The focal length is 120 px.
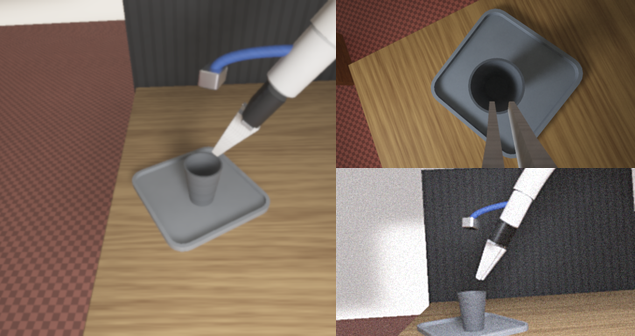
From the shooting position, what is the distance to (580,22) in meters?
0.238

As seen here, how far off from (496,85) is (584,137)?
0.188 meters

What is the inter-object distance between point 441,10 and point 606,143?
4.306 ft

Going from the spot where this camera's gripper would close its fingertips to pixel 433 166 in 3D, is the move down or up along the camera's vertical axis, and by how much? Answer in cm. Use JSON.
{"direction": "down", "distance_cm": 14.7}

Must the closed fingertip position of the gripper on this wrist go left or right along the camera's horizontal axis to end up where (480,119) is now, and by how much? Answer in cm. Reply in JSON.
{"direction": "left", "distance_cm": 2.4}

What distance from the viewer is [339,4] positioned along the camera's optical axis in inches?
47.47

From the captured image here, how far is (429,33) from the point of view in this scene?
26.7 cm

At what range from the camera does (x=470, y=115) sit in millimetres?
245

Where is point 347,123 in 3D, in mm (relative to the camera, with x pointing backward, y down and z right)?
(-1123, 366, -1260)

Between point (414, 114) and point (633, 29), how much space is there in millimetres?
458

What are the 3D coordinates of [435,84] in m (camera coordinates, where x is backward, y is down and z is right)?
(-0.249, 0.001, -0.102)

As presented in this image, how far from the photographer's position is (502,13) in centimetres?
24.1

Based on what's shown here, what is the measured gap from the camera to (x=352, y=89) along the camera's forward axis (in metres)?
1.139

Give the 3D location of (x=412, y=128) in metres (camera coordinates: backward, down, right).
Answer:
(-0.259, 0.094, -0.154)

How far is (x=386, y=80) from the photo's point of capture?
0.270 m

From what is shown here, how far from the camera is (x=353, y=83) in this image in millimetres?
1103

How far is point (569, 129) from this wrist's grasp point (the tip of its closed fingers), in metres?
0.190

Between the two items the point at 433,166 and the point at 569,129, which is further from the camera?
the point at 433,166

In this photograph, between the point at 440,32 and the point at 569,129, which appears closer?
the point at 569,129

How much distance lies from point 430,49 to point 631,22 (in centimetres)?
39.5

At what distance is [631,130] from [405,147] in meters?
0.434

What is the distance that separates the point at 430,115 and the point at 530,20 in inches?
11.07

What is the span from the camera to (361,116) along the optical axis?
1114 millimetres

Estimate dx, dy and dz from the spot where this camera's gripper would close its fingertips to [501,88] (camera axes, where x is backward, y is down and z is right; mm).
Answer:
(-119, -12, 16)
